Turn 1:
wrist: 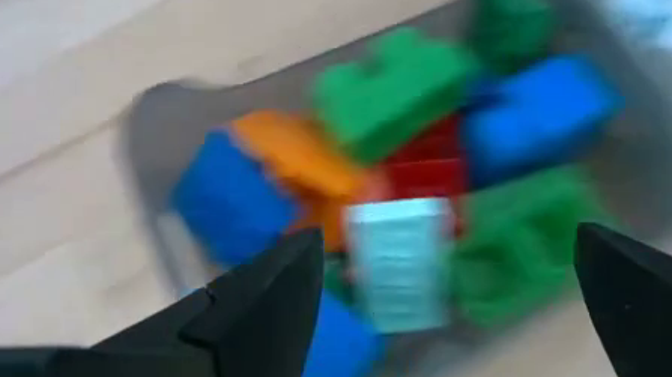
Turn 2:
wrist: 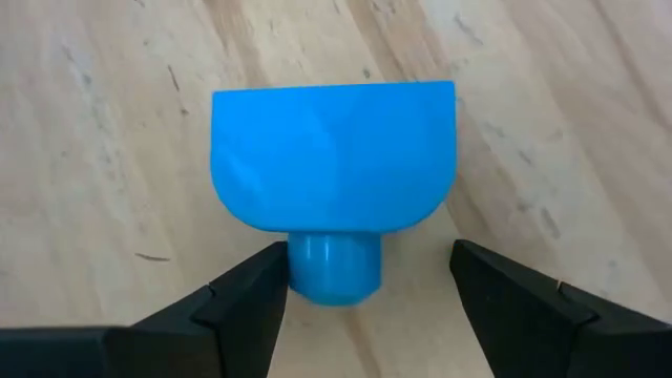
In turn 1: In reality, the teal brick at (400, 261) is 0.038 m wide.
